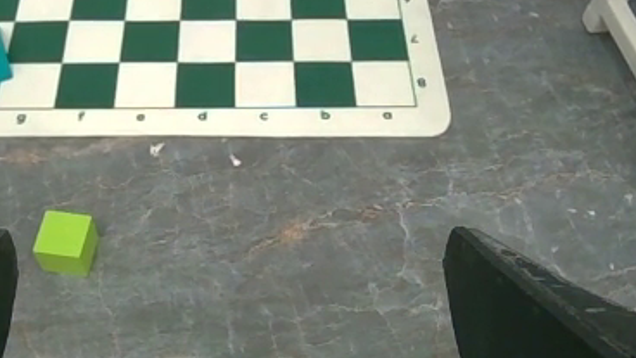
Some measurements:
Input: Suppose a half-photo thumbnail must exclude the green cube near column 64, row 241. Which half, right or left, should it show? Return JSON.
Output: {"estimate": "right"}
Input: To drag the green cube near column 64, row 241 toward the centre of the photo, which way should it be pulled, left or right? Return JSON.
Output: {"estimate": "right"}
